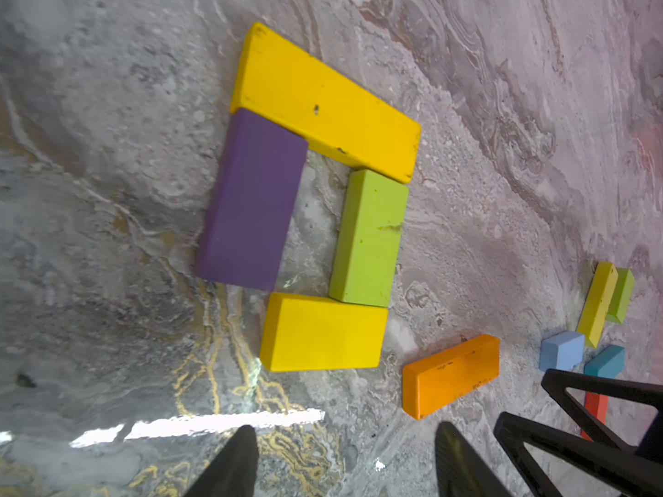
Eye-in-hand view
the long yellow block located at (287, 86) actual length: 90 mm.
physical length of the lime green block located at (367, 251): 60 mm.
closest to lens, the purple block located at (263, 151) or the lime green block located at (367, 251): The purple block.
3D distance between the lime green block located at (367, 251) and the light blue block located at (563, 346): 255 mm.
